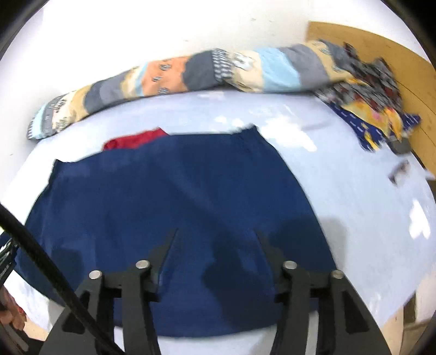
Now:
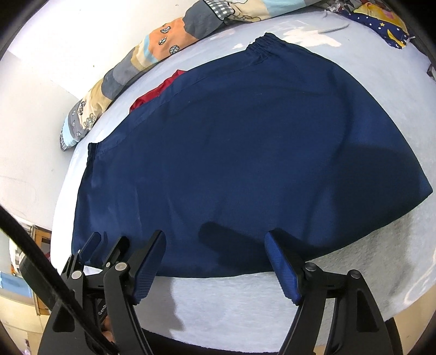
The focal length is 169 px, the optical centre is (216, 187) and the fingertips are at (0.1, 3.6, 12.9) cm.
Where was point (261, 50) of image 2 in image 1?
[239, 142]
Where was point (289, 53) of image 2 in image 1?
[262, 155]
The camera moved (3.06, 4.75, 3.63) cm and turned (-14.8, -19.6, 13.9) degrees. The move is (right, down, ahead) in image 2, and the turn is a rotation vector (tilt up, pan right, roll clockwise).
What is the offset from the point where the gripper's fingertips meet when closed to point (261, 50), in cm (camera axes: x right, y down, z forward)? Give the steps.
Match in image 1: (239, 142)
Lens distortion: too large to triangulate
Depth by eye ≈ 18.4 cm
Right of the camera ≈ 6.7 cm
Down from the camera ≈ -20.6 cm
Offset = (right, down, depth) − fingertips = (6.7, -20.6, 18.4) − (0.1, 3.6, 12.9) = (6.6, -24.2, 5.5) cm
Would the fingertips close on that exact spot? no
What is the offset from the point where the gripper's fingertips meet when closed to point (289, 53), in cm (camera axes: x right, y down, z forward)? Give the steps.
Match in image 1: (262, 155)
Lens distortion: too large to triangulate
Depth by eye ≈ 15.2 cm
Right of the camera ≈ 9.6 cm
Down from the camera ≈ -17.6 cm
Offset = (right, down, depth) − fingertips = (9.6, -17.6, 15.2) − (0.1, 3.6, 12.9) = (9.5, -21.2, 2.3) cm
Would the fingertips close on that exact spot? no
